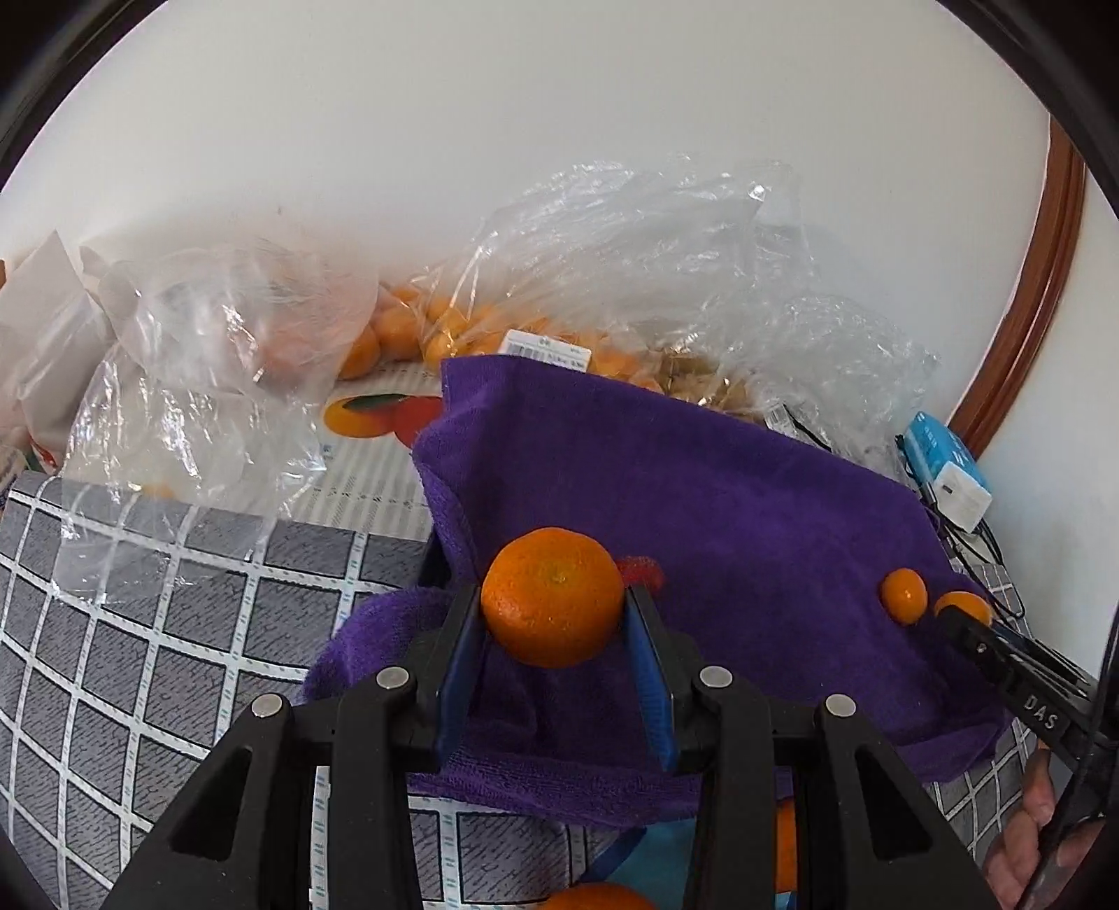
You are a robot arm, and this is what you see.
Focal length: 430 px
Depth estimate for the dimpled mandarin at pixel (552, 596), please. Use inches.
4.0 inches.

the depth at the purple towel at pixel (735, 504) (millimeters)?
238 millimeters.

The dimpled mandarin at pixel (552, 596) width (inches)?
1.4 inches.

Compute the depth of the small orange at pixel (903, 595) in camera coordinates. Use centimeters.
18.7 centimeters.

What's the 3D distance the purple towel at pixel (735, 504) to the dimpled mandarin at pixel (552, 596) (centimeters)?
17.4 centimeters.

